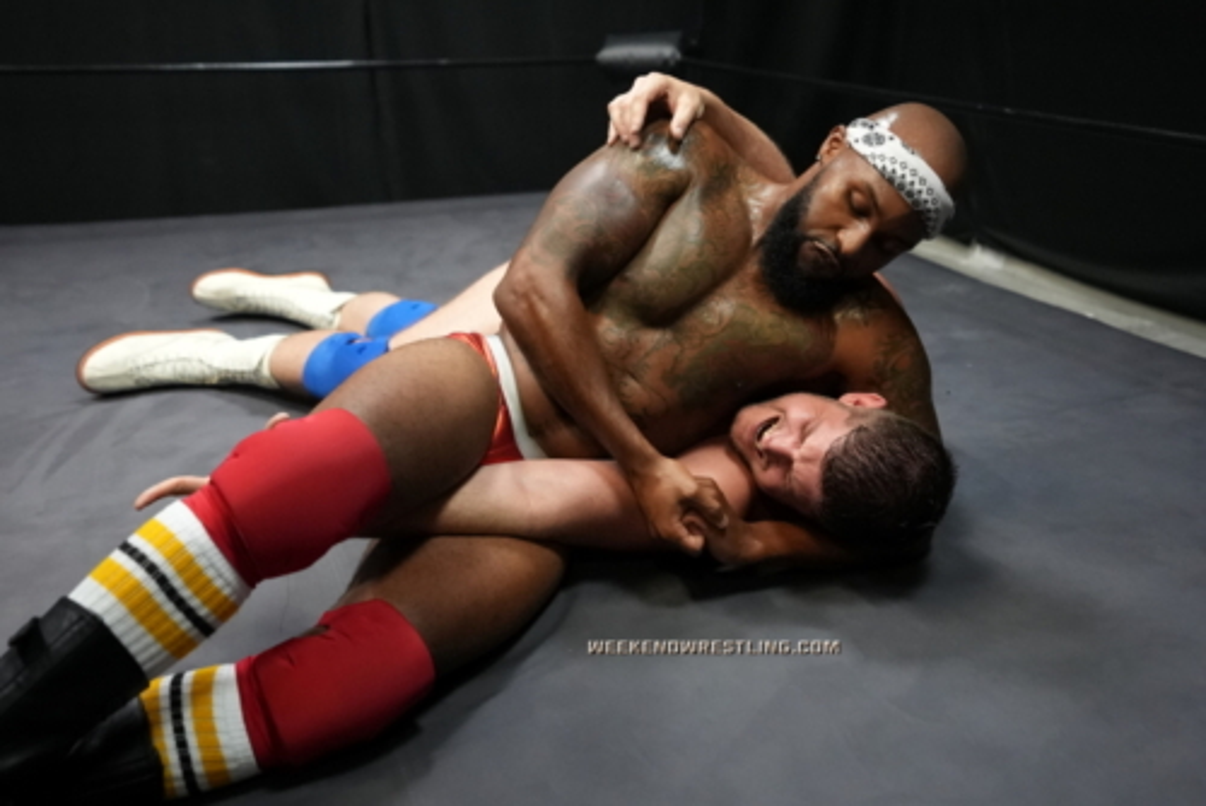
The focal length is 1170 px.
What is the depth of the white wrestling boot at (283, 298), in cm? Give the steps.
Edge pixels: (196, 279), (343, 306)
True size ≈ 30.5 cm
Size in the image = √((343 − 196)² + (306 − 279)²) = 149 px
Distance = focal length × true size ÷ size in the image = 1170 × 30.5 ÷ 149 = 239.5 cm
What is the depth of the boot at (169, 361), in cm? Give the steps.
Edge pixels: (80, 361), (271, 357)
True size ≈ 33.4 cm
Size in the image = √((271 − 80)² + (361 − 357)²) = 191 px
Distance = focal length × true size ÷ size in the image = 1170 × 33.4 ÷ 191 = 204.6 cm
